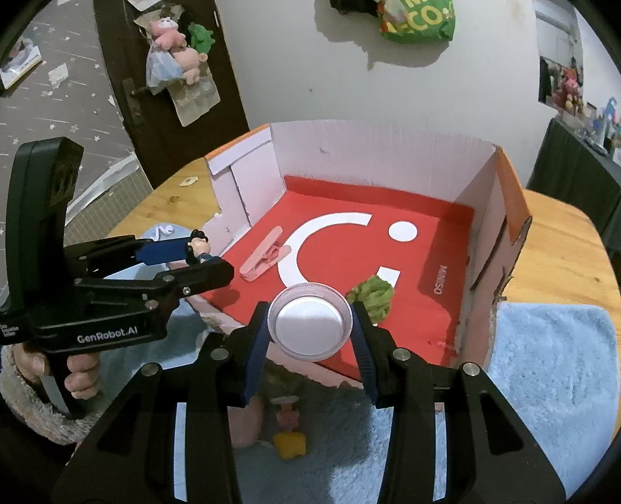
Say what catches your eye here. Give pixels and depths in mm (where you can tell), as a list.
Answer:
- pink clip (264, 260): 244 mm
- round clear lid (309, 326)

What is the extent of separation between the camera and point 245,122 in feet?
4.783

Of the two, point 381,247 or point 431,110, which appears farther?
point 431,110

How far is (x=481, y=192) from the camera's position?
19.8 cm

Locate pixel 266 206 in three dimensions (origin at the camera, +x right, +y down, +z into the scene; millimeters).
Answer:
(-59, -55, 323)

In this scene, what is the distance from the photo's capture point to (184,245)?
17.9cm

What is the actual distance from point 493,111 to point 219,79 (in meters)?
1.531

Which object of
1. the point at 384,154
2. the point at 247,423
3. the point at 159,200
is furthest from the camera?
the point at 159,200

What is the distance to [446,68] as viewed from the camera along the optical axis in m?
0.719

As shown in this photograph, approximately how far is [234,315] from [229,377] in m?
0.153

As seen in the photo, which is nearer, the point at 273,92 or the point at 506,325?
the point at 506,325

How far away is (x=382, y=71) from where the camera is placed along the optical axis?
89.0 centimetres

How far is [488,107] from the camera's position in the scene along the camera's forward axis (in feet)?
2.424

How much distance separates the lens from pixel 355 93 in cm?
104.1

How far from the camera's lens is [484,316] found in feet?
0.431

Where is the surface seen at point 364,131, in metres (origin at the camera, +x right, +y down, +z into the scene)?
(0.060, -0.126, 0.236)

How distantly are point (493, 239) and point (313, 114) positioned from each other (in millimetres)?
1332

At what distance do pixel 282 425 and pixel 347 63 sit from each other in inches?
52.41
